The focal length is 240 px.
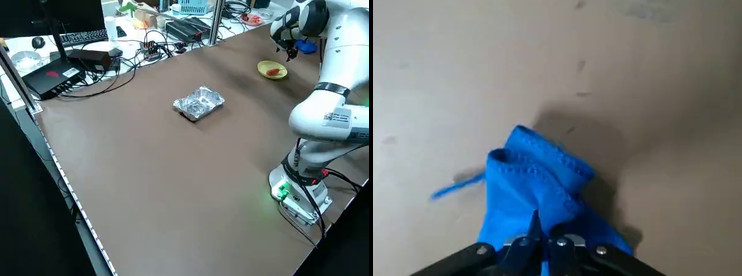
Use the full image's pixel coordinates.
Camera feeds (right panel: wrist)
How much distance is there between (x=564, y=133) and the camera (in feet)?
0.585

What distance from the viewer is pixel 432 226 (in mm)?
205

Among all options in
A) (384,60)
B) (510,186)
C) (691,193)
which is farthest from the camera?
(691,193)

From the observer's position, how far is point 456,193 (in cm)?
19.5

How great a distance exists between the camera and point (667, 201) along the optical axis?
7.76 inches

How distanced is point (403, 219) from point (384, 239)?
28 mm

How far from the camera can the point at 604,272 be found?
3.76 inches

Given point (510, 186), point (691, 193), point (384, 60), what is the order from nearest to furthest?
point (510, 186) → point (384, 60) → point (691, 193)

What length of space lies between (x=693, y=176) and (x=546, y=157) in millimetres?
128

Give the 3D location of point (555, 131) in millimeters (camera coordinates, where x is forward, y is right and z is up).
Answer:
(178, -1, 4)

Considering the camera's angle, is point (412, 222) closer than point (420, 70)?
No

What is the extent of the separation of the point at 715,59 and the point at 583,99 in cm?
9.5

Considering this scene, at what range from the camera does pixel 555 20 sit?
15.4 cm

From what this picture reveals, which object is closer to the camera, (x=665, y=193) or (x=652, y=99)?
(x=652, y=99)

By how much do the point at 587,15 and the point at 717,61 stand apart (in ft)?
0.315

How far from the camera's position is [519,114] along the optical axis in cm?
17.4

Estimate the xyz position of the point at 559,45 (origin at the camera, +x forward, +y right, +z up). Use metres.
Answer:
(0.159, 0.001, 0.062)

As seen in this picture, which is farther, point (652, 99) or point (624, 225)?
point (624, 225)

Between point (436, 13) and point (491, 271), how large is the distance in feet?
0.509

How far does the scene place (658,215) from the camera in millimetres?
201

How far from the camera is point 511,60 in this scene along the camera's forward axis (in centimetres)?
16.2

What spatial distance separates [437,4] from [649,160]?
0.601ft

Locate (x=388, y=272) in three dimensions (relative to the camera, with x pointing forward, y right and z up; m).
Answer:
(0.222, -0.156, -0.125)
